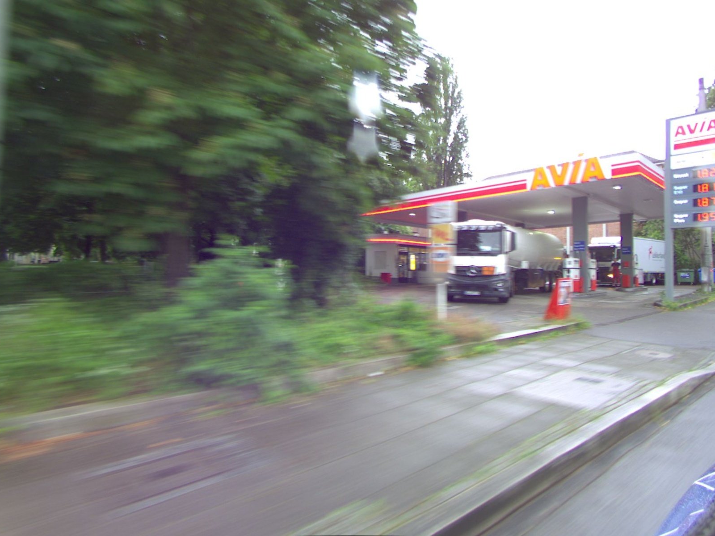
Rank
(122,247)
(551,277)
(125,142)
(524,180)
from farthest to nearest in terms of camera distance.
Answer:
(551,277) → (524,180) → (122,247) → (125,142)

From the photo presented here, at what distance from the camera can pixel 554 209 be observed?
26.4 meters

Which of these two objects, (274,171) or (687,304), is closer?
(274,171)

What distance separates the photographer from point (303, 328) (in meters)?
6.83

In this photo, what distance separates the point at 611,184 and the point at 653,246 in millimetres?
18722

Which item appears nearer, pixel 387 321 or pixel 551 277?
pixel 387 321

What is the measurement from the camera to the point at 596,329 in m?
9.60

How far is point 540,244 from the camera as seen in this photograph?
2268 cm

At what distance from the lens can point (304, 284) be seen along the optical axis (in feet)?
32.4

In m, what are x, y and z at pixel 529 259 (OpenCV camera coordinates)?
(8.24, -0.41, 21.36)

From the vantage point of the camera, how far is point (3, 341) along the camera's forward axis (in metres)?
3.91

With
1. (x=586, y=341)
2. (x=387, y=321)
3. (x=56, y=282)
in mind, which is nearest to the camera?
(x=387, y=321)

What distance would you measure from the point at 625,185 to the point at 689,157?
3998 mm

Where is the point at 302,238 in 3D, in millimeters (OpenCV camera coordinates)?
(-1198, -628, 9720)

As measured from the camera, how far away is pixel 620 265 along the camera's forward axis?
3029 centimetres

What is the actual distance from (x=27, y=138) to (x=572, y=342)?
8.74m

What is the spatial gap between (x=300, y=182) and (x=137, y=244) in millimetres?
3399

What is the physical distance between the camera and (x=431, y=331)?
7.18 meters

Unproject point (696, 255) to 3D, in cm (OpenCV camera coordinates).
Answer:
(3151, -109, 4156)

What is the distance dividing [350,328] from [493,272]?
10.5 metres

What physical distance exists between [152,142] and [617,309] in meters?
14.5

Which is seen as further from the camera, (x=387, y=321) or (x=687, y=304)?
(x=687, y=304)

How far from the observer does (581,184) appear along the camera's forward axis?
65.2 ft
